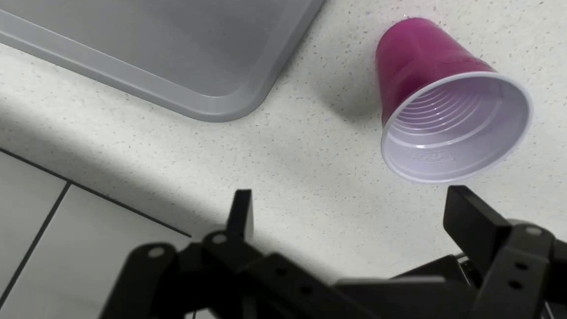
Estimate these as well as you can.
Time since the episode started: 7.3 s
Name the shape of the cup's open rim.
Round

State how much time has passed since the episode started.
7.3 s

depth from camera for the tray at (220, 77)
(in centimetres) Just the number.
33.4

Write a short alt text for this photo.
A purple plastic cup lies on its side on a speckled white counter near a gray tray.

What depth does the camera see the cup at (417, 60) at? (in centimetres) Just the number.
23.4

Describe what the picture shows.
Black gripper fingers reach over a speckled white surface where a purple cup with a pale interior lies tipped over beside a gray tray.

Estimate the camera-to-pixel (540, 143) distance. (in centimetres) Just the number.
39.0

